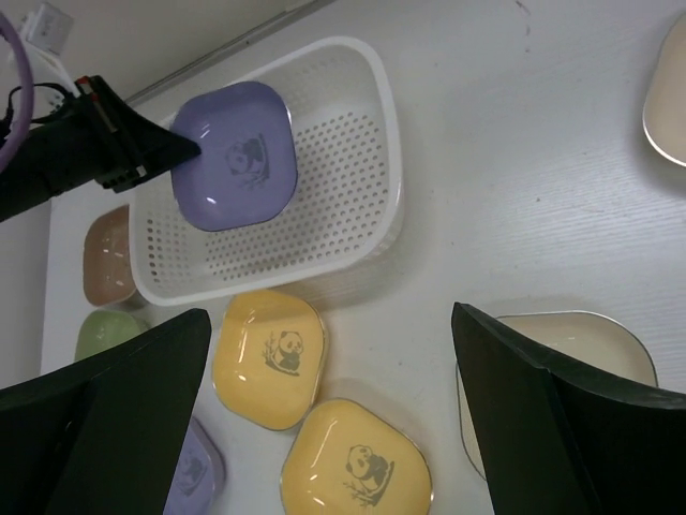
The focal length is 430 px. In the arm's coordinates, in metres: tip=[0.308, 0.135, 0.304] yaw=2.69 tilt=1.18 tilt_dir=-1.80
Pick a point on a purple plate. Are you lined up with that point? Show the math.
Purple plate: pixel (239, 182)
Where the gripper would land if lowered vertically: (488, 345)
Gap right in the image ≈ -0.221 m
Gap up in the image ≈ 0.173 m
Image right, in the arm's axes = (cos(yaw), sin(yaw)) = (cos(2.69), sin(2.69)) = (-0.900, 0.436)
Image up, in the arm's axes = (-sin(yaw), cos(yaw)) = (-0.436, -0.900)
Move = gap right * image right + gap up * image up = -0.221 * (-0.900, 0.436) + 0.173 * (-0.436, -0.900) = (0.123, -0.252) m
Goal = tip + move = (0.308, 0.135) + (0.123, -0.252) = (0.431, -0.117) m
Length of the move = sqrt(0.123^2 + (-0.252)^2) = 0.280 m
Lined up (within 0.02 m)? 0.280 >= 0.02, so no
